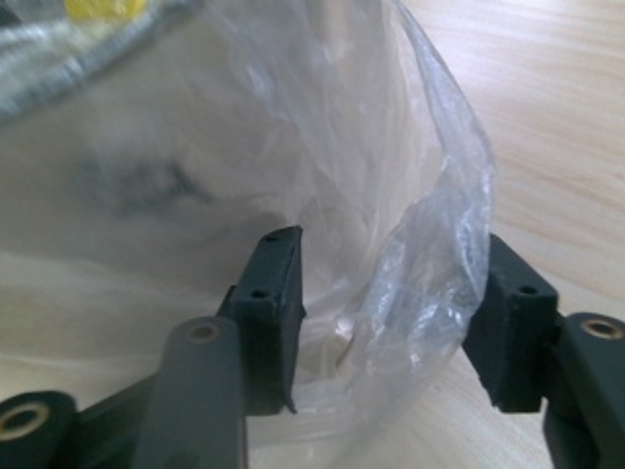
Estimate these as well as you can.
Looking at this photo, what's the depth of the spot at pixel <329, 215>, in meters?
That's 0.185 m.

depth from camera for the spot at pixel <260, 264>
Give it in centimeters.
The depth is 8.8 cm.

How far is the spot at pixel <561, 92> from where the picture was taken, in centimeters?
24.9 cm or so.

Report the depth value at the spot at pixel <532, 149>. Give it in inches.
It's about 9.0 in away.

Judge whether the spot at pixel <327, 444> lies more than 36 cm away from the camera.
No

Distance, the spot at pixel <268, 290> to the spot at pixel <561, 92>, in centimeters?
Estimated: 25.3 cm.

